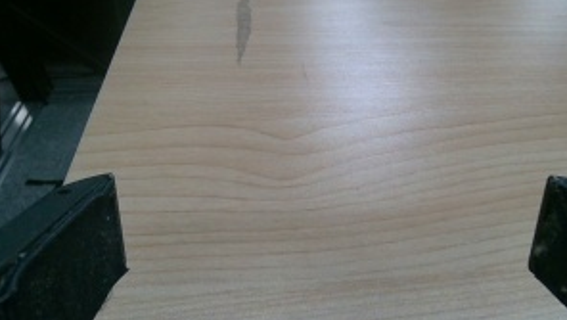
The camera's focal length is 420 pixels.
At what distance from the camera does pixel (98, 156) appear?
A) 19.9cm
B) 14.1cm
A) 19.9cm

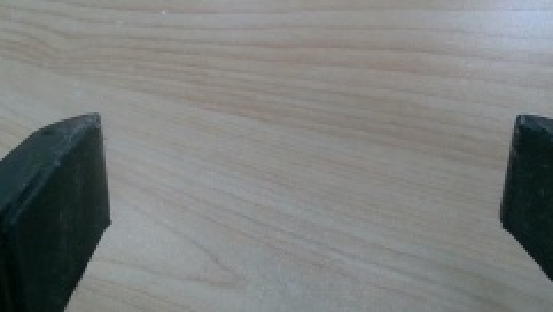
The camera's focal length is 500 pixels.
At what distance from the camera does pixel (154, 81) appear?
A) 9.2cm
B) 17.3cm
B) 17.3cm

